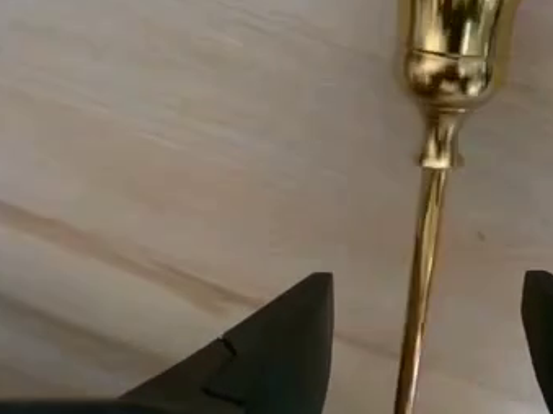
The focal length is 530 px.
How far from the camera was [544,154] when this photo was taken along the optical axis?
0.12 meters

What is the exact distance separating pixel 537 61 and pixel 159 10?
0.10 m

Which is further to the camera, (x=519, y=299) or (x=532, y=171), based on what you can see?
(x=519, y=299)

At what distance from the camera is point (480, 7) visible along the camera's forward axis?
0.10 m

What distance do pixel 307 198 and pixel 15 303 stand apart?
14.6 cm

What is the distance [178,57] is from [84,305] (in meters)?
0.12

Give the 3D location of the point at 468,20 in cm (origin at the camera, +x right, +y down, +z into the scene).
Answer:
(3.9, -3.8, 10.1)

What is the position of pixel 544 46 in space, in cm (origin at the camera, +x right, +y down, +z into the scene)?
(6.1, -3.7, 11.2)

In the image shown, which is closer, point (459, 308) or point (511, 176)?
point (511, 176)

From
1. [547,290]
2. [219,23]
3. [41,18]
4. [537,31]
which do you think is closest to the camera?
[547,290]

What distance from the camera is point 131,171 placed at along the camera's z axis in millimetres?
178

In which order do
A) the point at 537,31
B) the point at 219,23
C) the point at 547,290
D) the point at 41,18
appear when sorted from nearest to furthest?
the point at 547,290 → the point at 537,31 → the point at 219,23 → the point at 41,18

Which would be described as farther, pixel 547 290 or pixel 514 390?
pixel 514 390

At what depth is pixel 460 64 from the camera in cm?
10.5

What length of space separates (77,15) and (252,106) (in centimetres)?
5.4

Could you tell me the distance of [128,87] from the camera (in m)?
0.16

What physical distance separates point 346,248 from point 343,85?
0.168ft

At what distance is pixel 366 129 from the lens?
0.14 m

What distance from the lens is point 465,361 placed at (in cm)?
16.6

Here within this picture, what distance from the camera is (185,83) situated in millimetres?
154

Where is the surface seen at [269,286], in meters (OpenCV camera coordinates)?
(-0.001, 0.027, 0.181)

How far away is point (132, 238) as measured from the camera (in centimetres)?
19.3

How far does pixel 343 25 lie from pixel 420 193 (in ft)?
0.16
